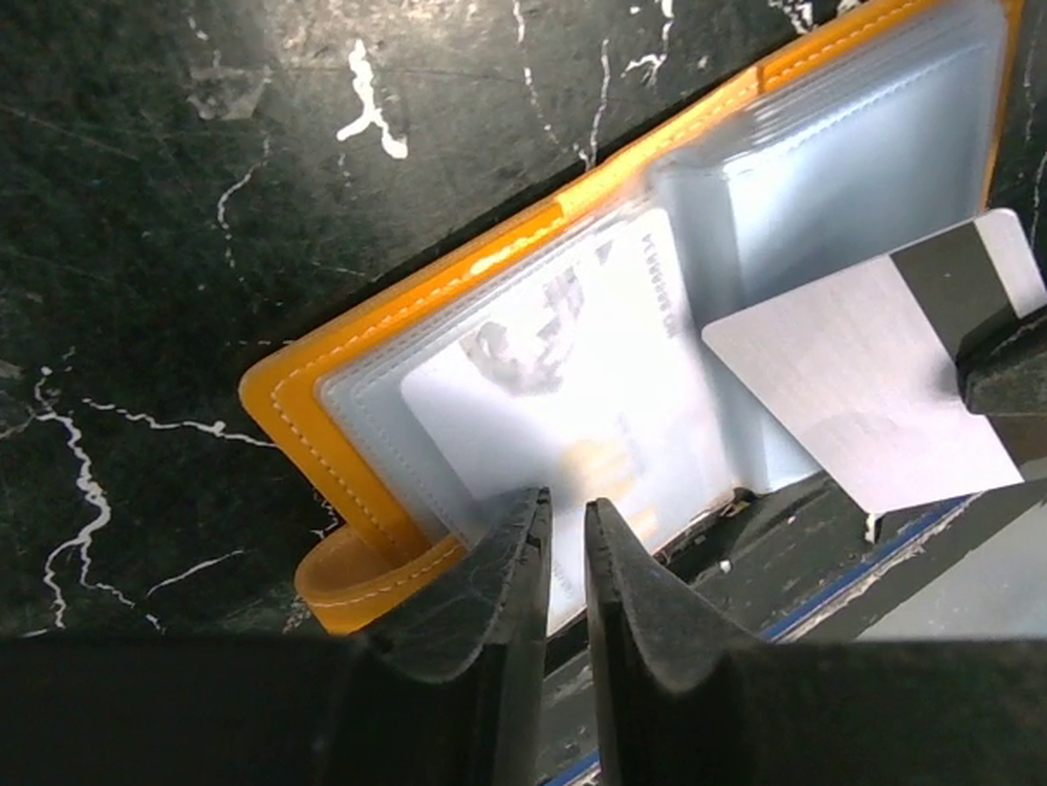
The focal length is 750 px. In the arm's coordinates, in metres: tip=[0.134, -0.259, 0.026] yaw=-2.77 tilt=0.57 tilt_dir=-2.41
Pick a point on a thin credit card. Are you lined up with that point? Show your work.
Thin credit card: at (840, 353)
Spot straight below the gripper: (557, 502)
Offset right in the image ≈ 0.053 m
Offset up in the image ≈ 0.029 m
Image right, in the arm's axes = (cos(yaw), sin(yaw)) = (cos(-2.77), sin(-2.77)) = (-0.932, -0.363)
Image up, in the arm's axes = (-sin(yaw), cos(yaw)) = (0.363, -0.932)
Move = offset right × image right + offset up × image up = 0.053 × (-0.932, -0.363) + 0.029 × (0.363, -0.932) = (-0.039, -0.046) m
New position = tip + move = (0.134, -0.259) + (-0.039, -0.046) = (0.095, -0.305) m
Distance to move = √((-0.039)² + (-0.046)²) = 0.060 m
Lined up (within 0.02 m)? 0.060 ≥ 0.02, so no
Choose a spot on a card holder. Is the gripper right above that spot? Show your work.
Card holder: at (372, 401)
Spot straight below the gripper: (557, 502)
Offset right in the image ≈ -0.031 m
Offset up in the image ≈ 0.037 m
Image right, in the arm's axes = (cos(yaw), sin(yaw)) = (cos(-2.77), sin(-2.77)) = (-0.932, -0.363)
Image up, in the arm's axes = (-sin(yaw), cos(yaw)) = (0.363, -0.932)
Move = offset right × image right + offset up × image up = -0.031 × (-0.932, -0.363) + 0.037 × (0.363, -0.932) = (0.042, -0.023) m
New position = tip + move = (0.134, -0.259) + (0.042, -0.023) = (0.176, -0.282) m
Distance to move = √(0.042² + (-0.023)²) = 0.048 m
Lined up (within 0.02 m)? 0.048 ≥ 0.02, so no
